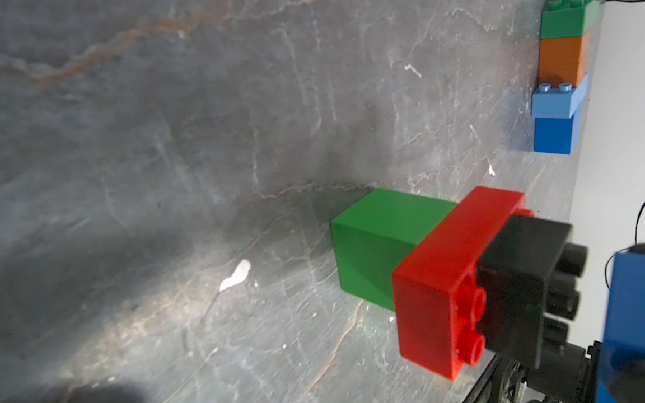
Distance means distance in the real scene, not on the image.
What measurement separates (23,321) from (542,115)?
0.36 meters

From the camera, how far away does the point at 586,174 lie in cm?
60.7

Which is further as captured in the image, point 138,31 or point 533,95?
point 533,95

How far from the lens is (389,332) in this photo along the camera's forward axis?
192 mm

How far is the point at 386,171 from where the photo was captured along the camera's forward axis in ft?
0.55

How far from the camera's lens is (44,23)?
2.98 inches

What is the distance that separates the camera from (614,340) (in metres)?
0.09

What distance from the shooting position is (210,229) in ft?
0.35

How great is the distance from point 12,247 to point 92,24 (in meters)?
0.04

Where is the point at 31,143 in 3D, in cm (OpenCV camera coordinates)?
(-5.4, -1.0, 7.6)

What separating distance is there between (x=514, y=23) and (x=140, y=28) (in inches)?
10.16

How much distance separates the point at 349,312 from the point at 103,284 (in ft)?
0.32

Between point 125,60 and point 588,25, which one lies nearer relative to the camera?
point 125,60

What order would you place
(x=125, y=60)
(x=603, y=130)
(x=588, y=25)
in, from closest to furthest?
(x=125, y=60) → (x=588, y=25) → (x=603, y=130)

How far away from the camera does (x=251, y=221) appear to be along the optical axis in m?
0.12

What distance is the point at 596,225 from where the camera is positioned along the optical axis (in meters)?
0.61

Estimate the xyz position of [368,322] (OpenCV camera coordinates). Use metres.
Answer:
(0.023, 0.054, 0.175)

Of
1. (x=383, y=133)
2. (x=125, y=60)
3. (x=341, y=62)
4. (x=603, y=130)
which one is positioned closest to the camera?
(x=125, y=60)

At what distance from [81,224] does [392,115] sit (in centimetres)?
12.0

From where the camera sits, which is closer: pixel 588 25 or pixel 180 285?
pixel 180 285

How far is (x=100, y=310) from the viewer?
0.292ft

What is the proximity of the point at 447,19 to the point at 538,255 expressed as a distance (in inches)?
5.16

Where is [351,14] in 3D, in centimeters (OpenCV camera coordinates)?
(1.1, -6.2, 13.6)
